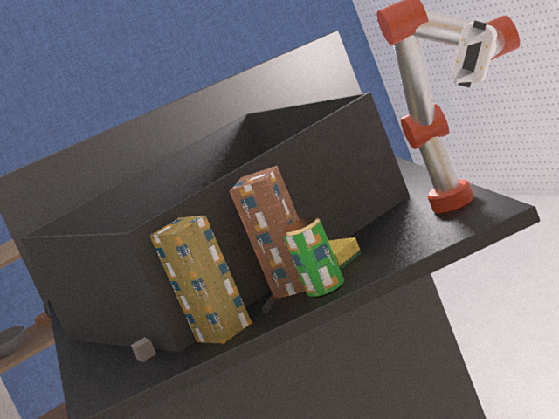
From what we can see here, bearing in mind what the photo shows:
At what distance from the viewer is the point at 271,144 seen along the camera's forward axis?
2496 millimetres

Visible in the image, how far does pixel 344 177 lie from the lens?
2.15 metres

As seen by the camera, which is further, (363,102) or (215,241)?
(363,102)

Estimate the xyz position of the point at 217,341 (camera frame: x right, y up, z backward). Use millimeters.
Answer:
(-102, -216, -1886)

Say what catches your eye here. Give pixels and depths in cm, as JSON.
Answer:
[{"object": "box", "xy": [267, 225], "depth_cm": 193.6}, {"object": "can", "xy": [313, 257], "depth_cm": 187.9}]

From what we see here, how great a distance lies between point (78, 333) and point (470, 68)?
0.91 meters

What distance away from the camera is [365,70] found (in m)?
5.42

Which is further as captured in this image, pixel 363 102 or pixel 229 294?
pixel 363 102

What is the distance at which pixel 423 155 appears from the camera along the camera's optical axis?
2057mm

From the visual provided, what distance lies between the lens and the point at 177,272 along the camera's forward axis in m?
1.87

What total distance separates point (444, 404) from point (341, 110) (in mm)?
1009

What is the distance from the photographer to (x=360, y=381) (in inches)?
109.90

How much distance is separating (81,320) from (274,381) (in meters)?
0.72

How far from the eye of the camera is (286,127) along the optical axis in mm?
2432

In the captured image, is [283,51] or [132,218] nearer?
[132,218]

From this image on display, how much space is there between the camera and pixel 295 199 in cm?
208.2

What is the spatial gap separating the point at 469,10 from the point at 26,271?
209.1 cm

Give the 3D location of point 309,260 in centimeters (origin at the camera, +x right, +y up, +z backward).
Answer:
(4.9, -8.3, -188.1)
